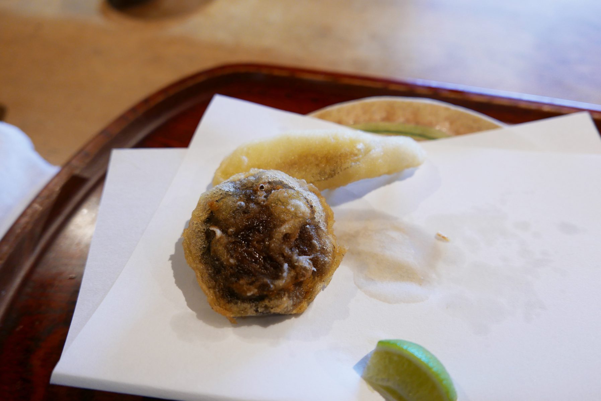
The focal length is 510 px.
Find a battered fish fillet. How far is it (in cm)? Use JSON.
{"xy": [324, 156], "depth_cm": 22.1}
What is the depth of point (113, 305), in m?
0.186
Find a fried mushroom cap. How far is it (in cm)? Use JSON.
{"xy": [262, 244], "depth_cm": 18.1}
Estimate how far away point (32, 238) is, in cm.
22.4
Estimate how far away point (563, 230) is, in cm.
21.0
